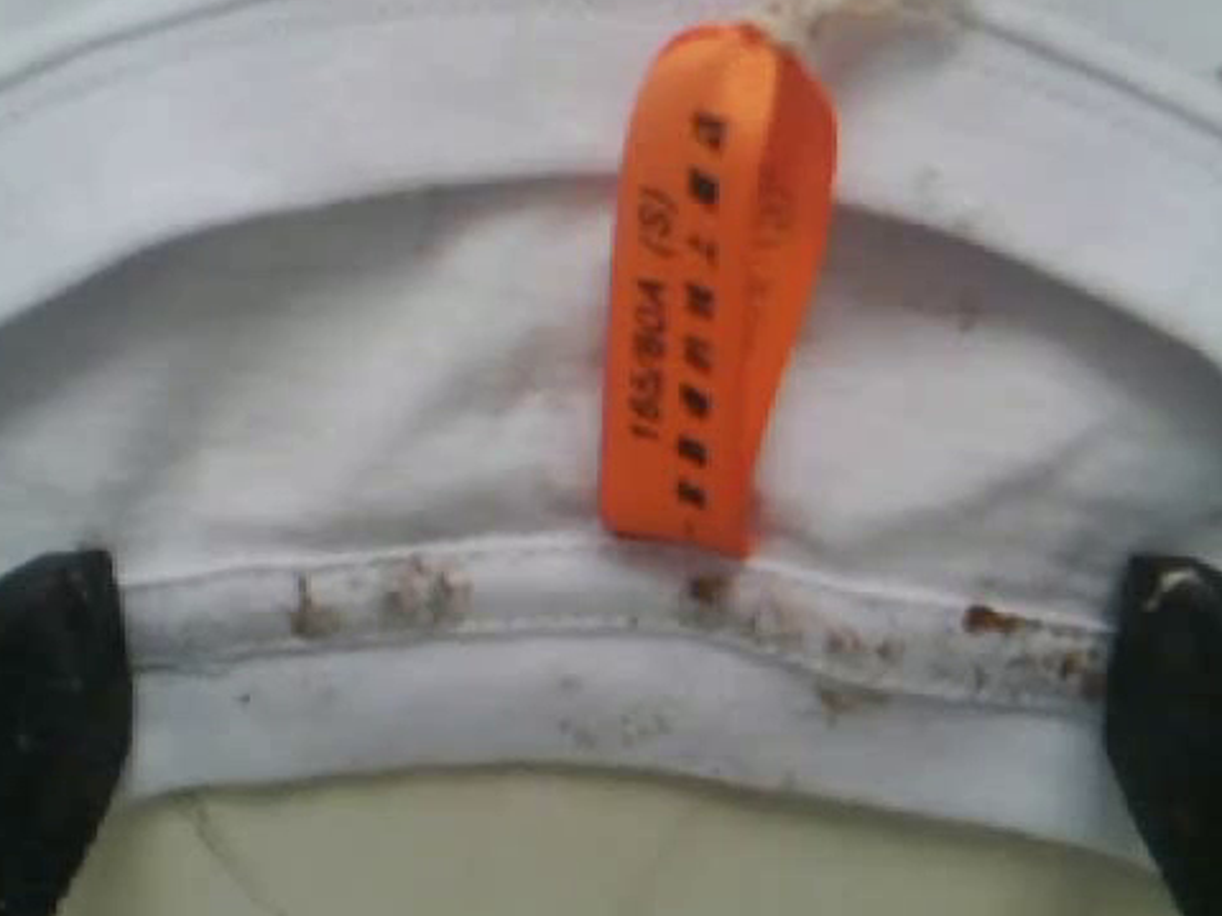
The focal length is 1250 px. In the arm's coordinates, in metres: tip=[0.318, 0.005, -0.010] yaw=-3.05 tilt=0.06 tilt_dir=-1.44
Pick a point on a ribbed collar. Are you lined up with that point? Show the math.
Ribbed collar: pixel (565, 649)
Spot straight below the gripper: (630, 618)
Error right in the picture ≈ -0.007 m
Error up in the picture ≈ -0.003 m
Picture right, in the arm's axes = (cos(yaw), sin(yaw)) = (cos(-3.05), sin(-3.05)) = (-0.996, -0.091)
Picture up, in the arm's axes = (-sin(yaw), cos(yaw)) = (0.091, -0.996)
Move = error right · picture right + error up · picture up = -0.007 · (-0.996, -0.091) + (-0.003) · (0.091, -0.996) = (0.007, 0.004) m
Goal = tip + move = (0.318, 0.005) + (0.007, 0.004) = (0.325, 0.009) m
Length of the move = √(0.007² + 0.004²) = 0.008 m
Lined up (within 0.02 m)? 0.008 < 0.02, so yes
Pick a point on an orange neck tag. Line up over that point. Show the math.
Orange neck tag: pixel (718, 294)
Spot straight below the gripper: (630, 618)
Error right in the picture ≈ 0.006 m
Error up in the picture ≈ 0.037 m
Picture right, in the arm's axes = (cos(yaw), sin(yaw)) = (cos(-3.05), sin(-3.05)) = (-0.996, -0.091)
Picture up, in the arm's axes = (-sin(yaw), cos(yaw)) = (0.091, -0.996)
Move = error right · picture right + error up · picture up = 0.006 · (-0.996, -0.091) + 0.037 · (0.091, -0.996) = (-0.003, -0.037) m
Goal = tip + move = (0.318, 0.005) + (-0.003, -0.037) = (0.315, -0.032) m
Length of the move = √((-0.003)² + (-0.037)²) = 0.037 m
Lined up before moving (within 0.02 m)? 0.037 ≥ 0.02, so no
